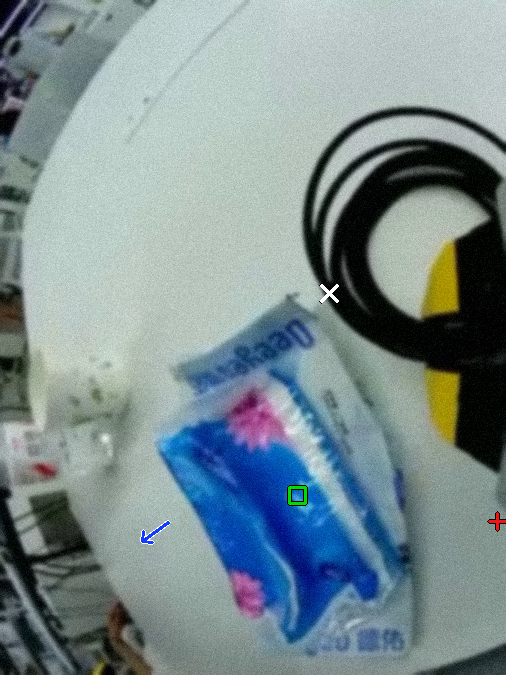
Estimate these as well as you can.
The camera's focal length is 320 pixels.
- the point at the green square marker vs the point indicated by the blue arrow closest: the point at the green square marker
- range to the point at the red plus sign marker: 9.4 centimetres
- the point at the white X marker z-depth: 14.5 centimetres
